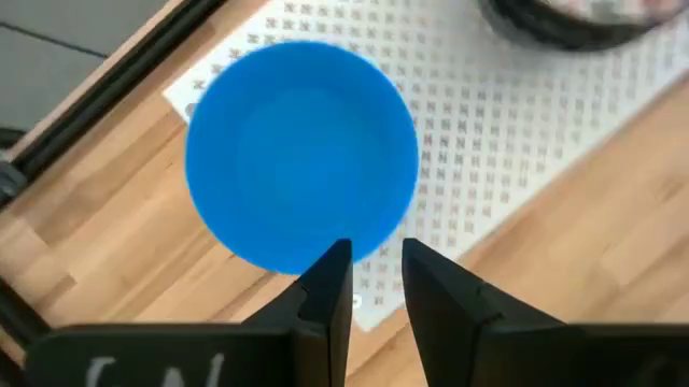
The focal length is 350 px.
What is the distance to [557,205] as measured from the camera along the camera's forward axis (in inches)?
14.96

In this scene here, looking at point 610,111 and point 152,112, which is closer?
point 610,111

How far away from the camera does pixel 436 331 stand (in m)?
0.078

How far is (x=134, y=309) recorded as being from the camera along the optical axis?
1.235 feet

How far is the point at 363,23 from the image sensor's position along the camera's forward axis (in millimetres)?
234

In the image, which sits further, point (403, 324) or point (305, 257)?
point (403, 324)

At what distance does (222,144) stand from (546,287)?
371 millimetres

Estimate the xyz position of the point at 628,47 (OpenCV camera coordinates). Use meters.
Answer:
(0.193, -0.102, 0.237)

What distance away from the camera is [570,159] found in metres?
0.240

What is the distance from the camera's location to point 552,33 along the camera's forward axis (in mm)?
169

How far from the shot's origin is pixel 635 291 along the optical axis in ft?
1.266

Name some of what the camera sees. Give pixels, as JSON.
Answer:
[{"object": "blue bowl", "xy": [304, 171]}]

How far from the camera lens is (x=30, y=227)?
14.58 inches

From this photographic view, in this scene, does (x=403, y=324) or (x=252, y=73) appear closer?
(x=252, y=73)

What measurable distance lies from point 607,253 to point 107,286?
552 millimetres

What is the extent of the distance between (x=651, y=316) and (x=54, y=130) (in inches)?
26.49

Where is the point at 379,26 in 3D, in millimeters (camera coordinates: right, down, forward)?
(22, -116, 235)

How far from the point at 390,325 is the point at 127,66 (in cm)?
38.6
